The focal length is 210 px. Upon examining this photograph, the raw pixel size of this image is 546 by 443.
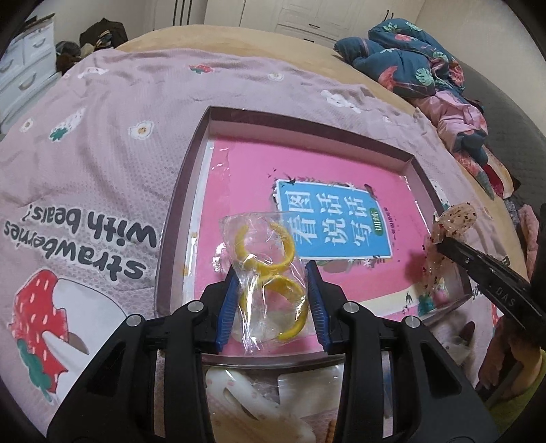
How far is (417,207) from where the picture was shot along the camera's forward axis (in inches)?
9.99

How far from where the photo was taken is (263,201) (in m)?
0.19

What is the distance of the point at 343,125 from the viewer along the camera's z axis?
305 mm

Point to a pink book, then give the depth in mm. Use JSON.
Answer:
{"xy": [307, 211], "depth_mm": 192}

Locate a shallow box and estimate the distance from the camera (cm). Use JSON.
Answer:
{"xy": [191, 170], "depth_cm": 16.4}

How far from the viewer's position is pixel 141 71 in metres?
0.27

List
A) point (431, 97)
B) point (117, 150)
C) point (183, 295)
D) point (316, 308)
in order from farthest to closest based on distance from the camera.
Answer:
point (431, 97), point (117, 150), point (183, 295), point (316, 308)

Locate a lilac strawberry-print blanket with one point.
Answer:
[85, 153]

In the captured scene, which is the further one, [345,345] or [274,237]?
[274,237]

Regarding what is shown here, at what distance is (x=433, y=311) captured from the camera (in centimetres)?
16.0

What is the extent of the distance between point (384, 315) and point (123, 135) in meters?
0.33

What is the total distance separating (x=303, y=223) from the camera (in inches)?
7.28

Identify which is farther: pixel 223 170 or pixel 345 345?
pixel 223 170

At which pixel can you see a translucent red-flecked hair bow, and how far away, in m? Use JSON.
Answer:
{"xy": [450, 222], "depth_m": 0.150}

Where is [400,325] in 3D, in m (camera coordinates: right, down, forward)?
(0.050, 0.043, 0.063)

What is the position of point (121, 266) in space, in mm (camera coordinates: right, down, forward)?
(-113, 37, 123)

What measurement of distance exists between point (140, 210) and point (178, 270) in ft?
0.21

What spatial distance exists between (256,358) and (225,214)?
0.12m

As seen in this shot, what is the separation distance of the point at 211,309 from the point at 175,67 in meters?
0.41

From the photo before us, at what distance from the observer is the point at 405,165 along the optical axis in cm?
27.7

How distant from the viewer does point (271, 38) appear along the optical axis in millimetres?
810
